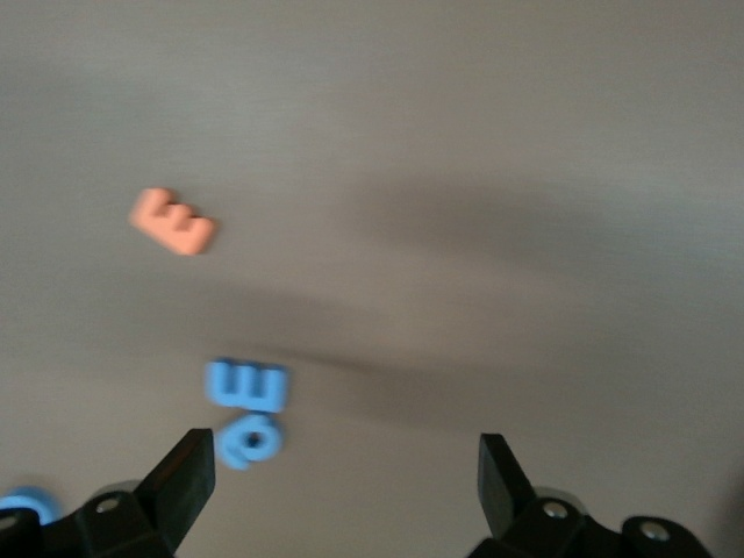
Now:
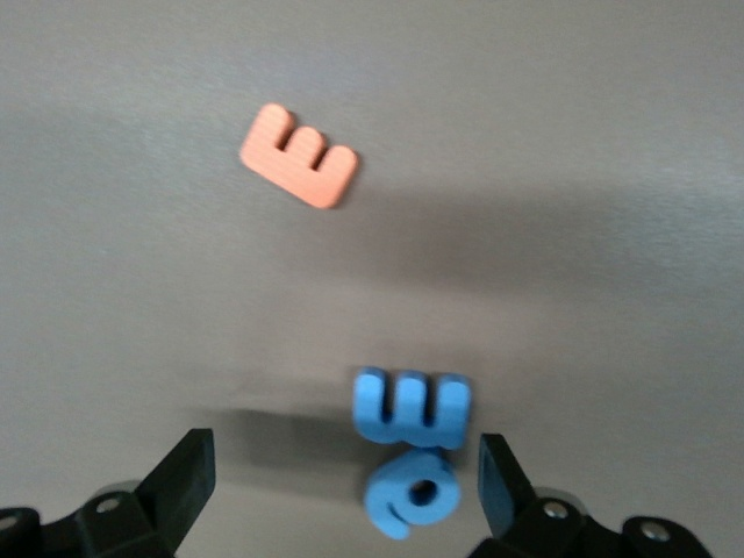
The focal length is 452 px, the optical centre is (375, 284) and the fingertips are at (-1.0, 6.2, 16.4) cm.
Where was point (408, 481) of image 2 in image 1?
[245, 432]
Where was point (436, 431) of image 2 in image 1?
[263, 400]
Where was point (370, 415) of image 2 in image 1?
[216, 389]
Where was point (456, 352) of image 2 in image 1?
[281, 350]
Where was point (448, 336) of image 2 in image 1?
[274, 340]
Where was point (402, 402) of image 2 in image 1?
[239, 381]
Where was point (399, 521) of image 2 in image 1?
[242, 458]
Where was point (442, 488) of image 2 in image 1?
[269, 438]
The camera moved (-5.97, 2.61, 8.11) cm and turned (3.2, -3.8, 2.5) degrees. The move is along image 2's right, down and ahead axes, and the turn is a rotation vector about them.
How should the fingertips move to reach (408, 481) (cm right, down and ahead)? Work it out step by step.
In image 1: (245, 432)
Lens distortion: small
With the camera's turn undone = (245, 432) rotated by (-3.2, 3.8, -2.5) degrees = (282, 463)
Parallax in x = 282 − 408 = -126 px
Pixels from centre = 282 − 375 = -93 px
Depth = (focal length × move right − pixels from centre × move ahead) ÷ parallax = (452 × (-5.97) − (-93) × 8.11) ÷ (-126) = (-2698.44 − (-754.23)) ÷ (-126) = -1944.21 ÷ (-126) = 15.4 cm
Right of the camera = (x − centre x) × depth ÷ focal length = (408 − 375) × 15.4 ÷ 452 = 1.1 cm
Down from the camera = (y − centre y) × depth ÷ focal length = (481 − 284) × 15.4 ÷ 452 = 6.7 cm
Offset = (right, down, depth) − fingertips = (1.1, 6.7, 15.4) − (-1.0, 6.2, 16.4) = (2.1, 0.5, -1.0) cm
Would closing now pinch that exact spot? maybe
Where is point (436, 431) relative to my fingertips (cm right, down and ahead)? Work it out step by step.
In image 1: (263, 400)
Lens distortion: small
With the camera's turn undone = (263, 400) rotated by (-3.2, 3.8, -2.5) degrees = (298, 430)
Parallax in x = 298 − 436 = -138 px
Pixels from centre = 298 − 375 = -77 px
Depth = (focal length × move right − pixels from centre × move ahead) ÷ parallax = (452 × (-5.97) − (-77) × 8.11) ÷ (-138) = (-2698.44 − (-624.47)) ÷ (-138) = -2073.97 ÷ (-138) = 15.0 cm
Right of the camera = (x − centre x) × depth ÷ focal length = (436 − 375) × 15.0 ÷ 452 = 2.0 cm
Down from the camera = (y − centre y) × depth ÷ focal length = (431 − 284) × 15.0 ÷ 452 = 4.9 cm
Offset = (right, down, depth) − fingertips = (2.0, 4.9, 15.0) − (-1.0, 6.2, 16.4) = (3.0, -1.3, -1.4) cm
Would closing now pinch that exact spot? maybe
